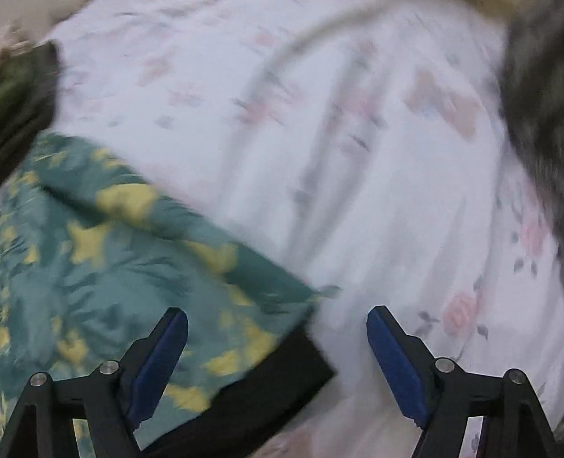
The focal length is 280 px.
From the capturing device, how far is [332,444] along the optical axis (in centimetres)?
10.2

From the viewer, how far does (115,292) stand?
151 mm

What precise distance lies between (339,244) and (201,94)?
152mm

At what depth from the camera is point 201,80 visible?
19.7cm

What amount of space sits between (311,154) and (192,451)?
0.576ft

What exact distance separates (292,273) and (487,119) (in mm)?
164

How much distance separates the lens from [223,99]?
17.9cm

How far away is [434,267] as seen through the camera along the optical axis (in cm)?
12.1

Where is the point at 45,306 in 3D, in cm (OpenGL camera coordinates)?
(-18.9, -6.0, -15.3)

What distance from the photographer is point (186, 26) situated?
253 mm

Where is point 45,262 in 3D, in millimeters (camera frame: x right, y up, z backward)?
(-207, -27, -174)

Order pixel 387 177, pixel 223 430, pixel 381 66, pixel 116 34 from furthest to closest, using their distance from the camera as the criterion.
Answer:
pixel 116 34
pixel 381 66
pixel 387 177
pixel 223 430

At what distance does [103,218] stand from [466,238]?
22.4 centimetres

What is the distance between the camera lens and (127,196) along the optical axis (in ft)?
0.480

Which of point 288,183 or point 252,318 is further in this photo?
point 288,183

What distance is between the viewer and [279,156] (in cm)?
15.2

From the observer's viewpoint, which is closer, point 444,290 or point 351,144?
point 444,290

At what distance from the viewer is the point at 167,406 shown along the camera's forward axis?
0.389 feet

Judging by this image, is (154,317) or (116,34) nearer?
(154,317)

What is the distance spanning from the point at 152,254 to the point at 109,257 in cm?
4.5

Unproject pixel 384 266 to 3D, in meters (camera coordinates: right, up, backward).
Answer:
(0.050, -0.018, -0.127)

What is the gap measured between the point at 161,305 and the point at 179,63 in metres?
0.219

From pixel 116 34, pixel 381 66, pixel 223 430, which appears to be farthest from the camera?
pixel 116 34
